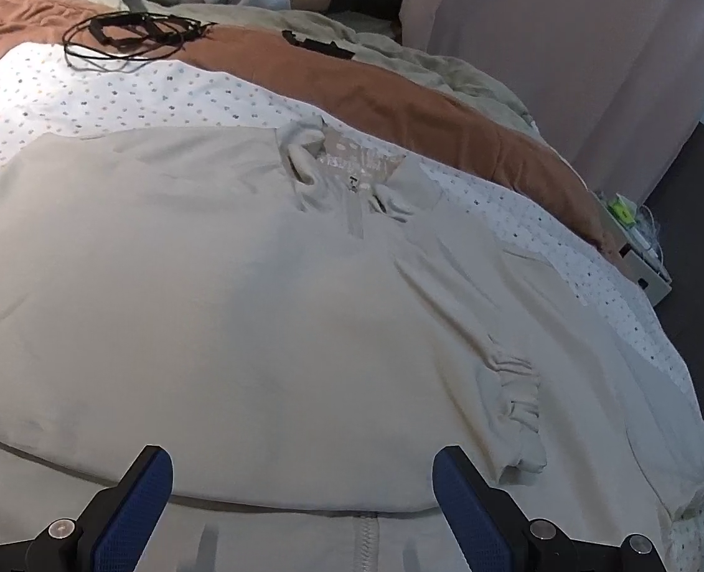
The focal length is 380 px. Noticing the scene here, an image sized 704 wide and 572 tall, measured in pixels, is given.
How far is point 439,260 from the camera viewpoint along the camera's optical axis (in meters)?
0.34

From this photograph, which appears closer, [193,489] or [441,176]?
[193,489]

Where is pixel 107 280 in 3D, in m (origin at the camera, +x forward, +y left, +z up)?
(0.192, 0.142, 0.008)

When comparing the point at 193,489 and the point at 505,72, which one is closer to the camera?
the point at 193,489

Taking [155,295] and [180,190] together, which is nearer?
[155,295]

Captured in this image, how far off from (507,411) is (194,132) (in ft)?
1.22

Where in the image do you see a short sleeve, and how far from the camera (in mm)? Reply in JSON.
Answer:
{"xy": [515, 406], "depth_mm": 232}

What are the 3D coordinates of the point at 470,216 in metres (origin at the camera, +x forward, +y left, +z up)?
(0.428, -0.140, 0.084)

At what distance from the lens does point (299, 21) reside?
80.1 centimetres

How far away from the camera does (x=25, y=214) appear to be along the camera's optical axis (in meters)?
0.20

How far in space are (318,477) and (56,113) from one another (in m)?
0.47

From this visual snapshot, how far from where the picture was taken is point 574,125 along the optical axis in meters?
1.22

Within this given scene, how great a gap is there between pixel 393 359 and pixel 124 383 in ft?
0.51

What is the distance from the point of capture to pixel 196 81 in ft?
1.37

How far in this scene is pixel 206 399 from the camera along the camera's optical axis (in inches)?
6.55

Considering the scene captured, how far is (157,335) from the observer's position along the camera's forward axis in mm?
180

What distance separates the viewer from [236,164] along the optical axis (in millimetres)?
330

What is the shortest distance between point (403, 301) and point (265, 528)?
18.6 centimetres

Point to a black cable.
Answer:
[134,33]

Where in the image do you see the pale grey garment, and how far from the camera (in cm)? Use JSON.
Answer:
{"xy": [202, 317], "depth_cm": 20.0}
